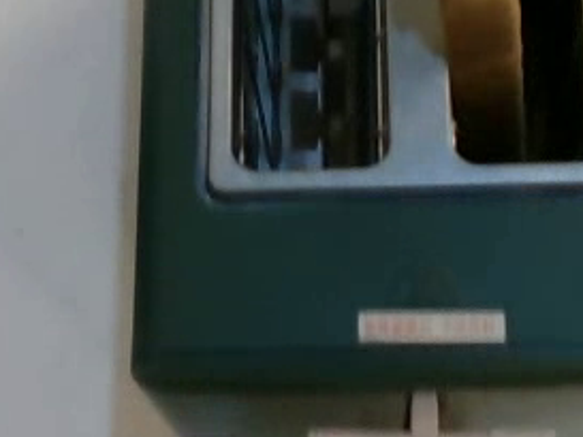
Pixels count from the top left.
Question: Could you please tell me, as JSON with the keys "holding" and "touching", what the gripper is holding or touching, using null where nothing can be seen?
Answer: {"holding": null, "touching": null}

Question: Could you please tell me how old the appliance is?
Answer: I'm afraid its age can't be told from the photo.

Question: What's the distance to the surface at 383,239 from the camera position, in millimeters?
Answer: 269

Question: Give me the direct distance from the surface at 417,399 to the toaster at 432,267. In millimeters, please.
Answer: 29

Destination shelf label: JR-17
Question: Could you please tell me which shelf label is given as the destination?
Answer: Shelf label JR-17

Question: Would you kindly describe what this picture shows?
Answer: A dark green toaster with a metal-framed top is seen from above on a light surface, with one slot empty and a piece of bread in the other.

